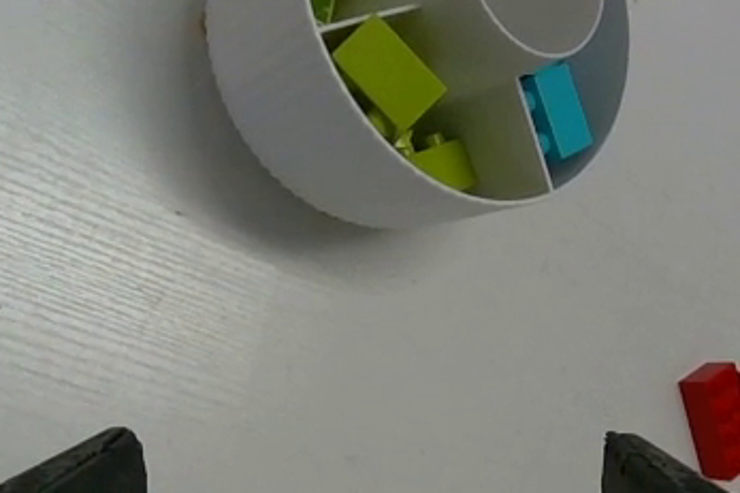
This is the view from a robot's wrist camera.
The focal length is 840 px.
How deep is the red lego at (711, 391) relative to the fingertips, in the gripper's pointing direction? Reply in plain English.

208 mm along the approach axis.

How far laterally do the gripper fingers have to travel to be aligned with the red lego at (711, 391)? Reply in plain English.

Something like 183 mm right.

